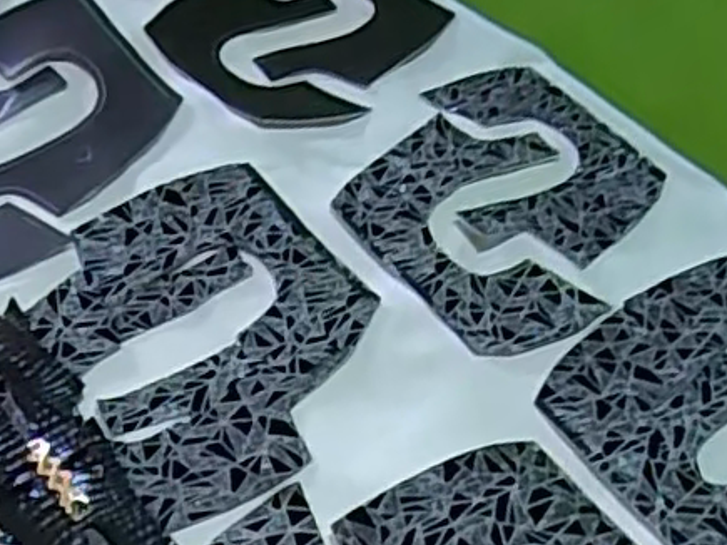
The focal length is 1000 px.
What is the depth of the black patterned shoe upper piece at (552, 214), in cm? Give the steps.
Opposite edges: (401, 141), (599, 318)
Actual size ≈ 18.6 cm
Size in the image = √((599 - 401)² + (318 - 141)²) = 266 px
Depth = focal length · actual size / size in the image = 1000 · 18.6 / 266 = 69.9 cm
